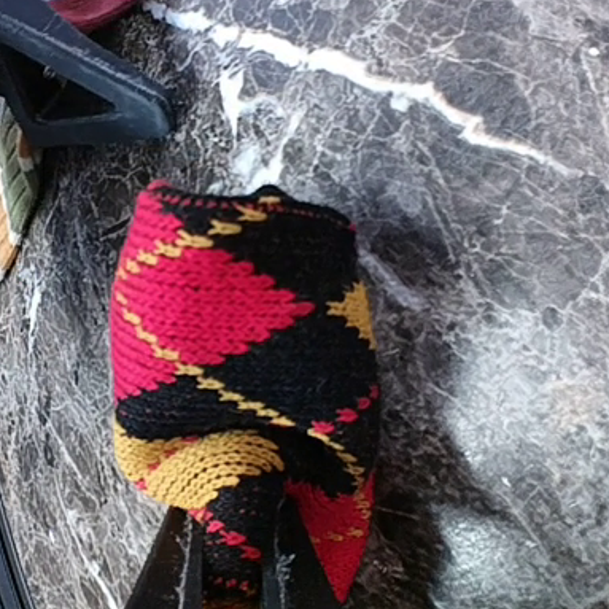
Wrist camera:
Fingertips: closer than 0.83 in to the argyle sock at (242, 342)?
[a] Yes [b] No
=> [b] No
